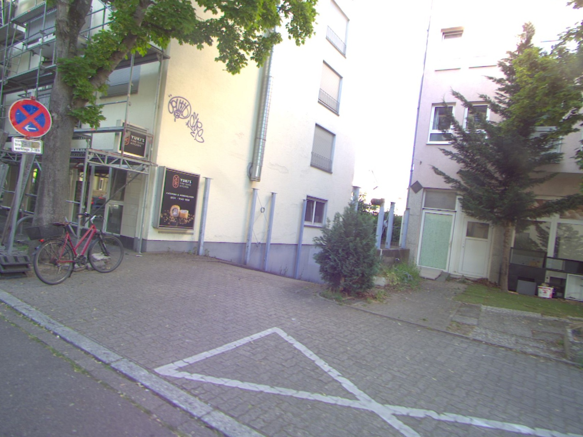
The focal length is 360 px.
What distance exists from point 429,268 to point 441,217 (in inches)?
75.3

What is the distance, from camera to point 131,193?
1033 centimetres

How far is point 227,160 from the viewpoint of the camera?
11887 mm

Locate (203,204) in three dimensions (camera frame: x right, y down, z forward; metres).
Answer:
(-2.70, -0.40, 11.07)

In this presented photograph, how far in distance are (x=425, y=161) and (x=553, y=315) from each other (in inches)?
283

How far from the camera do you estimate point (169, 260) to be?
888 centimetres

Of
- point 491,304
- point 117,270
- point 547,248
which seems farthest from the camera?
point 547,248

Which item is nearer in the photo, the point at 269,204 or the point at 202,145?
the point at 202,145

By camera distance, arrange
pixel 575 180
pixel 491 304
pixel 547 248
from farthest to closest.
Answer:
pixel 547 248 → pixel 575 180 → pixel 491 304

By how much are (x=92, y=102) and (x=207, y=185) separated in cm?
428

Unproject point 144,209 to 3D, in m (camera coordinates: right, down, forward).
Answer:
(-3.95, -0.23, 9.77)

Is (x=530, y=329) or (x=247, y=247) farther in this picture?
(x=247, y=247)

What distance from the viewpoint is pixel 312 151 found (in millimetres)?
15993

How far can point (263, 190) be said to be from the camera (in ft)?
44.4

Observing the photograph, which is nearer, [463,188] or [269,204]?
[463,188]

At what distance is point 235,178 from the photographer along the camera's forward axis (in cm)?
1222

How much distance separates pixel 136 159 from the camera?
8865 mm

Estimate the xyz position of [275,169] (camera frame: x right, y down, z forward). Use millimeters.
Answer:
(-614, -1825, 13963)

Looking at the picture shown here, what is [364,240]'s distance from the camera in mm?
7036

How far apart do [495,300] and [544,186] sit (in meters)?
5.23

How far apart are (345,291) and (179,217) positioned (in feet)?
17.5

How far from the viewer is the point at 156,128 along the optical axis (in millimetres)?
9853

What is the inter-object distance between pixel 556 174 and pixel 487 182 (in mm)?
2459
